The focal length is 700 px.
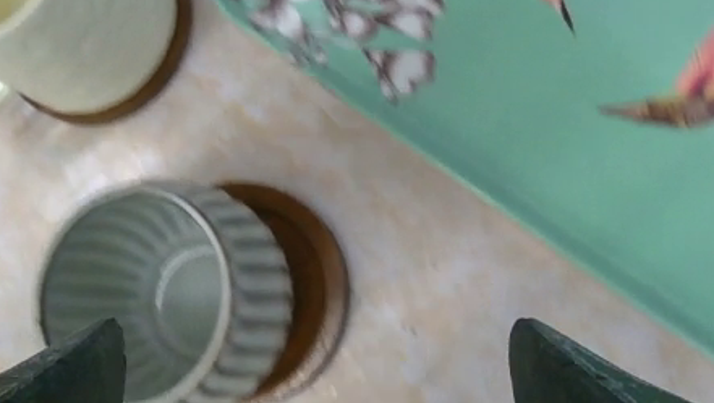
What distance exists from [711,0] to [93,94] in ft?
0.945

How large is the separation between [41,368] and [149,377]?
19.4 centimetres

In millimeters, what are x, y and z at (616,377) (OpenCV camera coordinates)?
(40, 27, 108)

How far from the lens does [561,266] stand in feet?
1.035

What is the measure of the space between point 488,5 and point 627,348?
0.554 ft

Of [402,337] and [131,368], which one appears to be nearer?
[131,368]

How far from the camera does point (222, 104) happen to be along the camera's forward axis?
0.360 metres

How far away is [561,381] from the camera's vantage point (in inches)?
4.60

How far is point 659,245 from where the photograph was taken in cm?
30.5

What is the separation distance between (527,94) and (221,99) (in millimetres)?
152

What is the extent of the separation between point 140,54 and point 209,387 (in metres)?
0.170

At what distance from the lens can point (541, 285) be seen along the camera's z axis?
316 mm

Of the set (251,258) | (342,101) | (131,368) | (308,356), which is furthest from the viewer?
(342,101)

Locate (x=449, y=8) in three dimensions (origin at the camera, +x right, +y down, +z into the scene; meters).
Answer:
(0.044, -0.091, 0.340)

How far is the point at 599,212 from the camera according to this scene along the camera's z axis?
12.26 inches

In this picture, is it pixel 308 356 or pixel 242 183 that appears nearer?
pixel 308 356

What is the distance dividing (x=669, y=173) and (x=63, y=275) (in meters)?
0.259

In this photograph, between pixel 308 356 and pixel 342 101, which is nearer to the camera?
pixel 308 356

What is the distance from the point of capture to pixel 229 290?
0.254 metres

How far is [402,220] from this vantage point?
1.091 feet

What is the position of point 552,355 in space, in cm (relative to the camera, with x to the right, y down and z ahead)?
(3.4, 2.7, 12.2)

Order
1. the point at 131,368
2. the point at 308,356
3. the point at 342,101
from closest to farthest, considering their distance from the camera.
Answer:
the point at 131,368, the point at 308,356, the point at 342,101

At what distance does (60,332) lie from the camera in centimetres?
27.6
